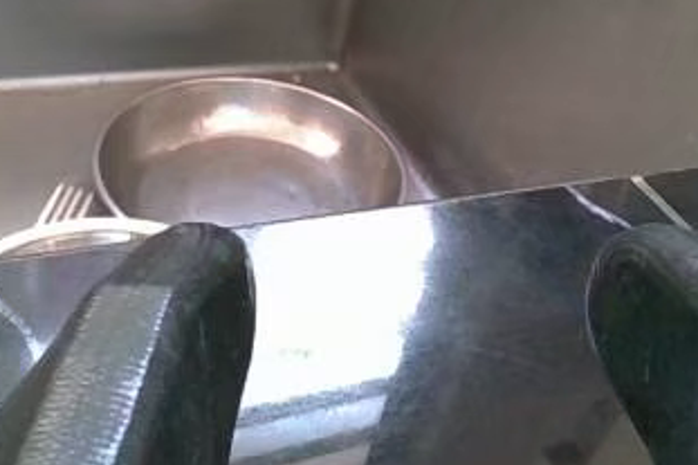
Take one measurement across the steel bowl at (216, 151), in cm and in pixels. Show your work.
Real span ~ 17.2 cm
Opposite edges: (97, 151), (396, 151)
Span in the image = 396 - 97 = 299 px
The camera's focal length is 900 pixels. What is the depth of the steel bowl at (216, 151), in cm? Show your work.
Distance from the camera = focal length * real span / span in the image = 900 * 17.2 / 299 = 51.8 cm
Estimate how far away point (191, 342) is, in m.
0.075
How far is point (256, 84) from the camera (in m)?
0.570
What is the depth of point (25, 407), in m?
0.065
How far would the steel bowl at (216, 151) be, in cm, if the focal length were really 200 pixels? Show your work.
Distance from the camera = focal length * real span / span in the image = 200 * 17.2 / 299 = 11.5 cm
